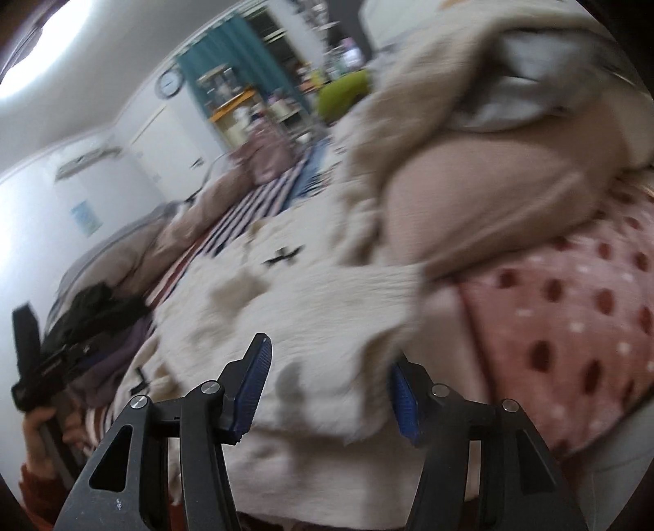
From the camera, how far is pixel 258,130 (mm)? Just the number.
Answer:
963
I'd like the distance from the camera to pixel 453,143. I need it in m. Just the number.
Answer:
0.159
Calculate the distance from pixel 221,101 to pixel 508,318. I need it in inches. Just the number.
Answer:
132.6
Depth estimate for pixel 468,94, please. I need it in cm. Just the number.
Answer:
13.1
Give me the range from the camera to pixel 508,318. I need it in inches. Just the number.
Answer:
4.9
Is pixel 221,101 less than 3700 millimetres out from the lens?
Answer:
yes
